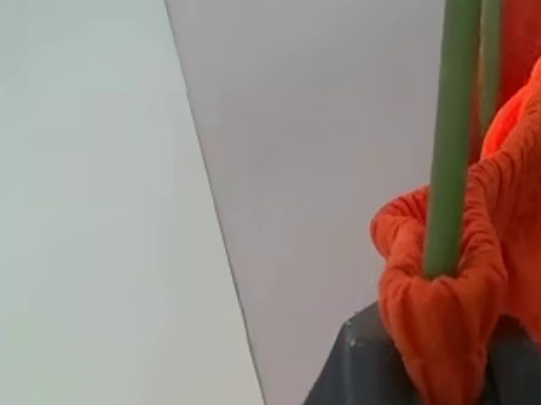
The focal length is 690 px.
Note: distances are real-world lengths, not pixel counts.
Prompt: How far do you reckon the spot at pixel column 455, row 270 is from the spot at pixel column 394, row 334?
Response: Measured point to point, the spot at pixel column 455, row 270 and the spot at pixel column 394, row 334 are 1.0 centimetres apart.

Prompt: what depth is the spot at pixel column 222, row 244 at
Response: From the viewpoint of this photo, the spot at pixel column 222, row 244 is 37.3 centimetres away.

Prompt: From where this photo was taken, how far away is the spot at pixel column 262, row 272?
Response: Measured from the camera, the spot at pixel column 262, row 272 is 35.0 centimetres away.

